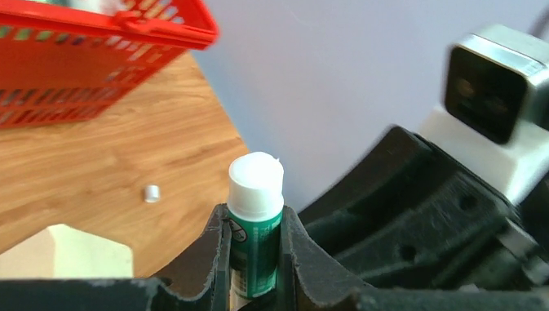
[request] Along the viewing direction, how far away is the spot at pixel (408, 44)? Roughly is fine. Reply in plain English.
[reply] 70 cm from the camera.
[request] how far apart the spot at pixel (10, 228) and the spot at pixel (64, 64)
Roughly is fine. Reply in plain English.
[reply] 19 cm
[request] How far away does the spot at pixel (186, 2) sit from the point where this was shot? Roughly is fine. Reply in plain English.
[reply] Close to 43 cm.
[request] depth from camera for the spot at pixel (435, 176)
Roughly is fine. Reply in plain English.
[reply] Estimated at 17 cm.
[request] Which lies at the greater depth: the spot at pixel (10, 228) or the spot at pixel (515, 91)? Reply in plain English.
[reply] That's the spot at pixel (10, 228).
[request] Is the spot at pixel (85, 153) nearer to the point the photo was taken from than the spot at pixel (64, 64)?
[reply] No.
